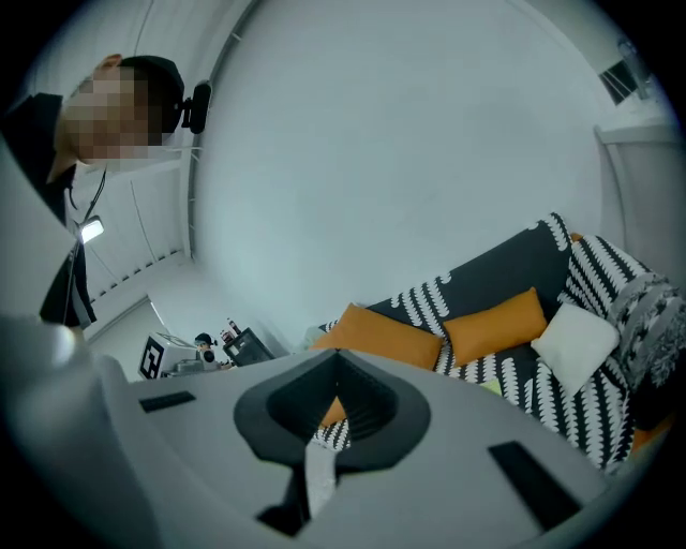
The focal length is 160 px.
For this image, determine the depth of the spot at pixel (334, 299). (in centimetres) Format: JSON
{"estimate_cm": 105.3}
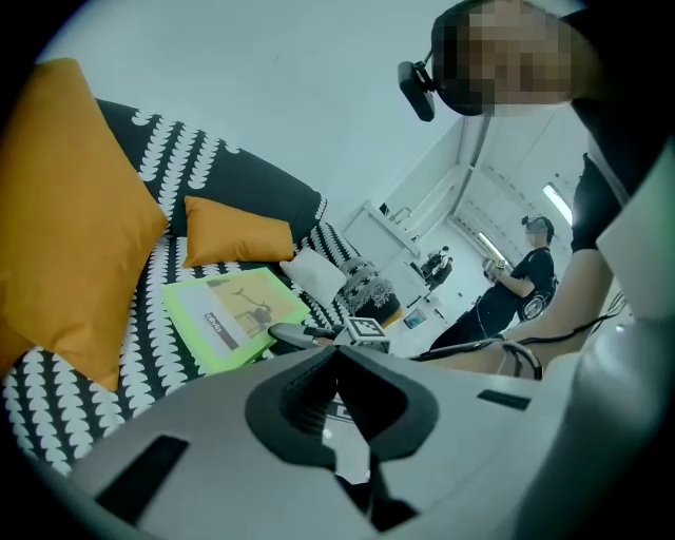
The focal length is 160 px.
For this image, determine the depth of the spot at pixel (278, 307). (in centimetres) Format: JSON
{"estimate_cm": 29.3}
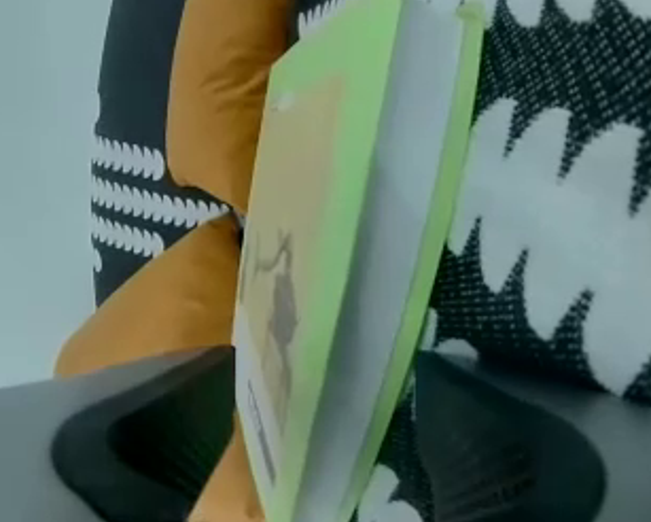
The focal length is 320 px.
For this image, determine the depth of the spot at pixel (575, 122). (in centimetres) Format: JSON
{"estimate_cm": 5.4}
